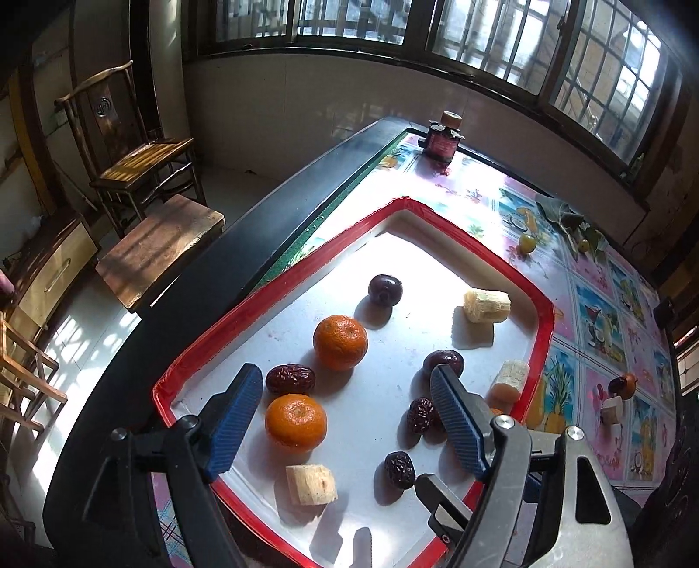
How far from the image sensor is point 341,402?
0.169m

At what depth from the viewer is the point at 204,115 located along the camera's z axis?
3.929ft

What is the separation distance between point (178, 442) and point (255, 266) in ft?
0.578

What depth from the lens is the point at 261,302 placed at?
0.598 ft

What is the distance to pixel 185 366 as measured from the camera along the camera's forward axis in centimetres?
14.7

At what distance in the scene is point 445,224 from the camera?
0.832ft

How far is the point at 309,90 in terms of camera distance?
98.1 cm

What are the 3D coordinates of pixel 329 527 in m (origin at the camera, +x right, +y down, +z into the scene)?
(-0.011, 0.143, 0.120)

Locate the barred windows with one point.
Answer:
[503, 48]

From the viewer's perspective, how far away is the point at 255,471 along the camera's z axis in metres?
0.135

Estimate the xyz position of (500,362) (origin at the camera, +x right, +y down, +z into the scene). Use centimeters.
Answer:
(13.2, 5.7, 19.8)

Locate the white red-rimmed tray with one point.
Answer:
(544,315)

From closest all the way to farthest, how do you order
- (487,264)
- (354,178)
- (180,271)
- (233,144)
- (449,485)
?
1. (449,485)
2. (487,264)
3. (354,178)
4. (180,271)
5. (233,144)

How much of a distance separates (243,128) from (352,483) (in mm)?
1644

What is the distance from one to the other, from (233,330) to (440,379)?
0.442 ft

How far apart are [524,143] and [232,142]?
155.3 cm

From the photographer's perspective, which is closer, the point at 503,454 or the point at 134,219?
the point at 503,454

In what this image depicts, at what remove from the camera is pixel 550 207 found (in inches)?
14.82

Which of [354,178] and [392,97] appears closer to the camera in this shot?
[354,178]
